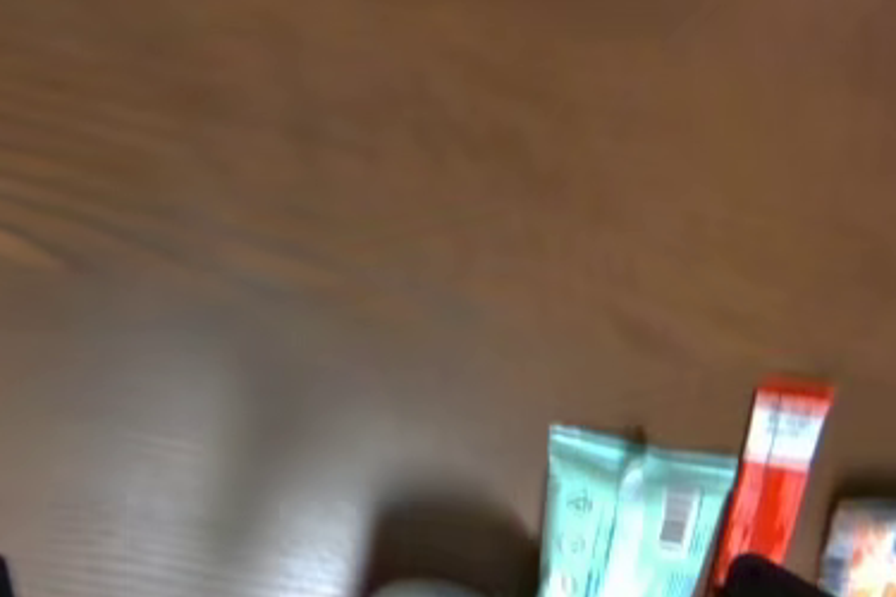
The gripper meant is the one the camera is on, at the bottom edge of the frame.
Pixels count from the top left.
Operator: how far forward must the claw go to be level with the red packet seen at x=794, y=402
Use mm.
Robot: 230 mm
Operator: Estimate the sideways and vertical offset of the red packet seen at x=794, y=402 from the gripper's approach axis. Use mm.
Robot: Right 197 mm / down 116 mm
